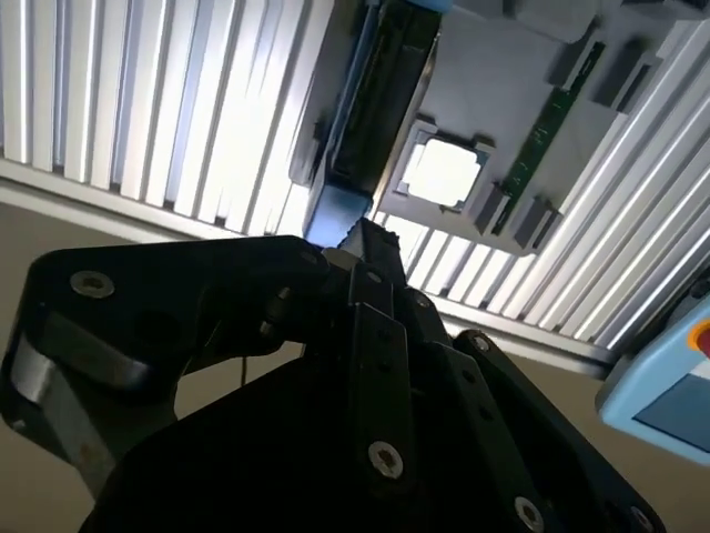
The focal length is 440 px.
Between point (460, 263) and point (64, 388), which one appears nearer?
point (64, 388)

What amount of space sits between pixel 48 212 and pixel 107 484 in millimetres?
363

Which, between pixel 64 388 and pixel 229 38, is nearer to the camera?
pixel 64 388

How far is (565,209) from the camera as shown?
343mm

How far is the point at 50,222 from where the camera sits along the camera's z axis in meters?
0.351

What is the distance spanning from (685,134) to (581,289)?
14.1 cm

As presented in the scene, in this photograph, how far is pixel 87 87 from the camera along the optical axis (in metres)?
0.296

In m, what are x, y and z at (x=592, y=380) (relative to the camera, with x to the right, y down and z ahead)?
(0.246, 0.119, 0.447)

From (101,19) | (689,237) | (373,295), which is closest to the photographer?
(373,295)

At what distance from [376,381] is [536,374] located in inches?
16.45

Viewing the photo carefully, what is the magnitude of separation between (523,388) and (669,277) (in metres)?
0.361

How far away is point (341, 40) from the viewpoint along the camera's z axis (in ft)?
0.909

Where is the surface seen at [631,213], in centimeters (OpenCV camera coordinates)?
(22.1, -4.0, 34.5)

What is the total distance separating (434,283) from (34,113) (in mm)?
326

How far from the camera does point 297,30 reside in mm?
278

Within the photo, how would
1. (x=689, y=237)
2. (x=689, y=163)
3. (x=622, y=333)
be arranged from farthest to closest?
(x=622, y=333) > (x=689, y=237) > (x=689, y=163)

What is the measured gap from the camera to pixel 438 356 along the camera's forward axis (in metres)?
0.098

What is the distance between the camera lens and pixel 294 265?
106 millimetres

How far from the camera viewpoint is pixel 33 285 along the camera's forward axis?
69 millimetres

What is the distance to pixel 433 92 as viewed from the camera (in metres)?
0.291

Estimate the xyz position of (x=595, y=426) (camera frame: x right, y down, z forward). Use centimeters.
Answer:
(27.2, 18.2, 48.8)

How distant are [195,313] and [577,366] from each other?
17.35 inches

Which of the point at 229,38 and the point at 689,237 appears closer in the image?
the point at 229,38
